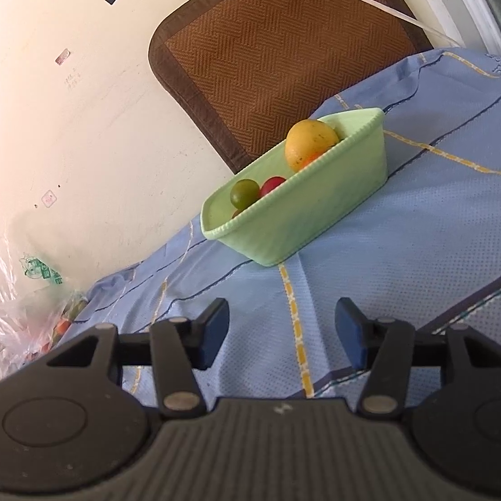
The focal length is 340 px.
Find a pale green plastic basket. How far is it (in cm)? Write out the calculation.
Position in the image: (316, 196)
Opposite edges: (224, 243), (382, 128)
Span in pixels = √((382 − 224)² + (243 − 128)²) = 195 px
Actual span ≈ 14.5 cm
Distance from the camera = focal length × actual span ÷ span in pixels = 340 × 14.5 ÷ 195 = 25.3 cm
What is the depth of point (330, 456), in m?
0.043
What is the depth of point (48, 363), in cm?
6.1
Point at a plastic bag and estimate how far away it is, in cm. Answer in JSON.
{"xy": [27, 305], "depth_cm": 47.2}
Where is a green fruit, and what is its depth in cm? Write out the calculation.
Position in the image: (244, 194)
Opposite edges: (231, 202), (256, 183)
Span in pixels = √((256 − 231)² + (202 − 183)²) = 31 px
Actual span ≈ 2.7 cm
Distance from the camera = focal length × actual span ÷ span in pixels = 340 × 2.7 ÷ 31 = 29.6 cm
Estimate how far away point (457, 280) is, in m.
0.139
